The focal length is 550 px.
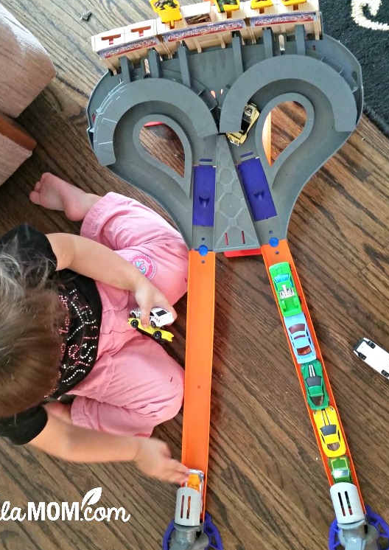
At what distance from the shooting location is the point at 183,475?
35.1 inches

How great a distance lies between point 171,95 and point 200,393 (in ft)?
1.56

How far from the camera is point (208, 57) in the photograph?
83cm

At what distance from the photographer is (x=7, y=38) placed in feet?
2.68

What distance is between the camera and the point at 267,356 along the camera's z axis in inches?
36.5

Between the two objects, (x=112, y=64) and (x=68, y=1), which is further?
(x=68, y=1)

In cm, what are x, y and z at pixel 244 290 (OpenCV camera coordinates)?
(8, 3, 94)

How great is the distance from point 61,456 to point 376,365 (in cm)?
53

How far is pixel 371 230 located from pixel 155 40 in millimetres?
458

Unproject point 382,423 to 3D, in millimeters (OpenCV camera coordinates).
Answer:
(307, 243, 897)

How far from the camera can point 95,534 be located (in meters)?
0.94

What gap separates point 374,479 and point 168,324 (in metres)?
0.42

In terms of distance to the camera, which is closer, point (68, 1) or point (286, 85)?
point (286, 85)

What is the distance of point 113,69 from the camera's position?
0.85m

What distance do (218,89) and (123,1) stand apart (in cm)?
30

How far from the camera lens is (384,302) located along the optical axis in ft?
3.00

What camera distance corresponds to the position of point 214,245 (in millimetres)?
889

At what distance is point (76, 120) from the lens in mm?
990

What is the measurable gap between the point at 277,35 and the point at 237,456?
2.20ft

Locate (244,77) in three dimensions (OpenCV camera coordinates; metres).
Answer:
(0.07, -0.29, 0.81)
